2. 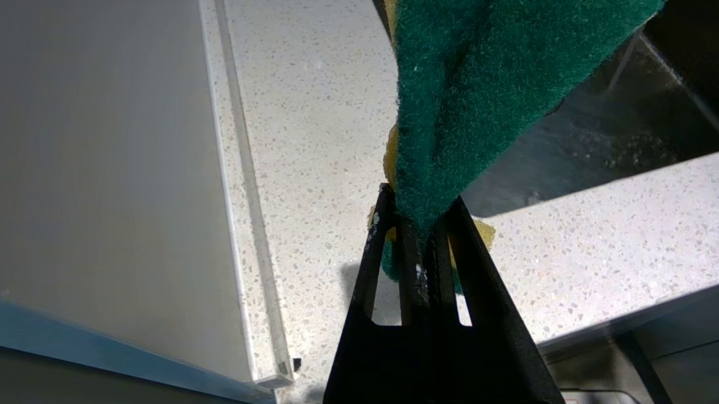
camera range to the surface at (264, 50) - 17.5 in
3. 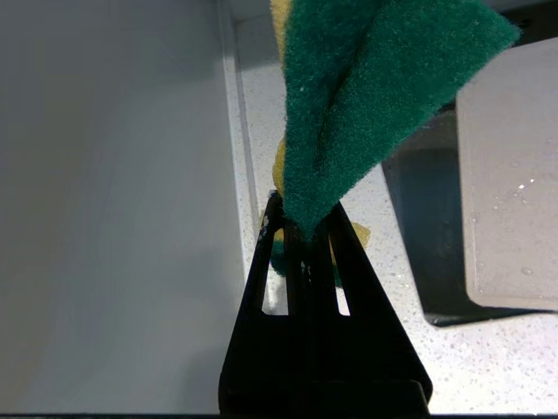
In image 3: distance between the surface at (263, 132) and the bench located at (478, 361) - 14.1 in
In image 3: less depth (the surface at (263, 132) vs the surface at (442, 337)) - the surface at (442, 337)
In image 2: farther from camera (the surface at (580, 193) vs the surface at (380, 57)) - the surface at (380, 57)
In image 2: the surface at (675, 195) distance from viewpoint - 12.8 in
